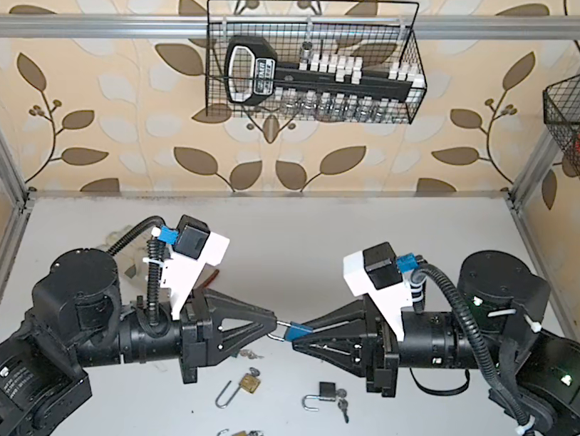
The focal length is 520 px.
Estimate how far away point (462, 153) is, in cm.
117.7
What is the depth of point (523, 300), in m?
0.431
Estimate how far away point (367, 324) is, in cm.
50.9
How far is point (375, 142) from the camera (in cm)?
115.9
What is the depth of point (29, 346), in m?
0.473
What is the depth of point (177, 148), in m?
1.172
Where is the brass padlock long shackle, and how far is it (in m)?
(250, 381), 0.933 m
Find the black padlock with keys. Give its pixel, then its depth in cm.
(327, 390), 91.5 cm
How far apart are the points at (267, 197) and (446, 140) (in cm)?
41.3
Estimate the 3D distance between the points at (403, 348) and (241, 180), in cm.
79.7
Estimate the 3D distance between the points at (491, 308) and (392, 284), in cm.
8.2
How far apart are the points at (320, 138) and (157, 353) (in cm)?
77.6
